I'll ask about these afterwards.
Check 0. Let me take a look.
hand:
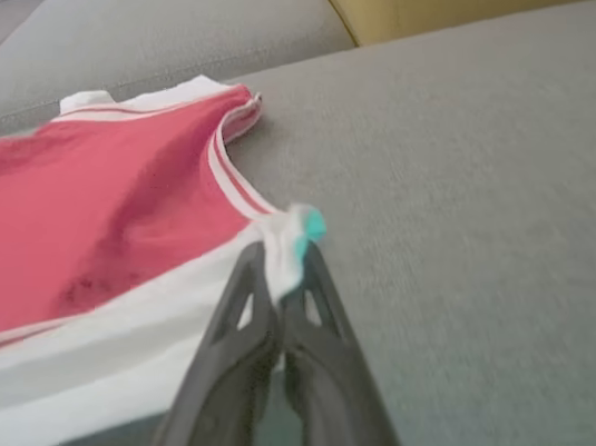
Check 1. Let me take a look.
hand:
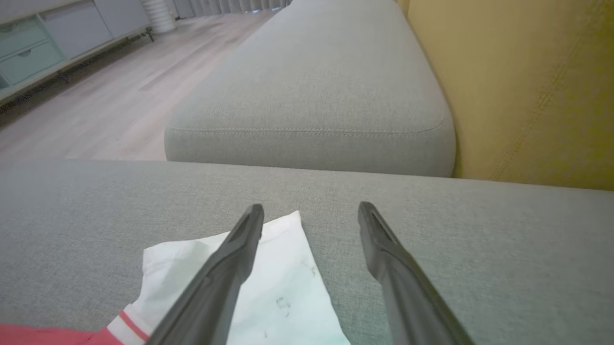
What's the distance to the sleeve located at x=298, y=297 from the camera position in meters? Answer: 0.154m
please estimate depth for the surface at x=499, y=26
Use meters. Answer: 0.307m
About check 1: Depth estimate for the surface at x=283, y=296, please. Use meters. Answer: 0.157m
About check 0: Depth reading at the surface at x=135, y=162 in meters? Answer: 0.309m
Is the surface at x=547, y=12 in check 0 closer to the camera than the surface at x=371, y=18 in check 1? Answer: yes
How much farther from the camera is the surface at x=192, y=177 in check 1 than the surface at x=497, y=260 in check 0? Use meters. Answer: 0.053m
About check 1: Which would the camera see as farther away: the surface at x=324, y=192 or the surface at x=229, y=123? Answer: the surface at x=229, y=123
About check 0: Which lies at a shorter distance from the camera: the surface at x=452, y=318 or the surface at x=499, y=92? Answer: the surface at x=452, y=318
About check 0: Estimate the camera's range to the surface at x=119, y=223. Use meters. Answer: 0.267m
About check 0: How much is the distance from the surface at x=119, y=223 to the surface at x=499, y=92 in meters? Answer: 0.235m
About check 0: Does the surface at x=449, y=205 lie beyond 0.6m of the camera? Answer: no
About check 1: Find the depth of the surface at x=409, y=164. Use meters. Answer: 0.381m
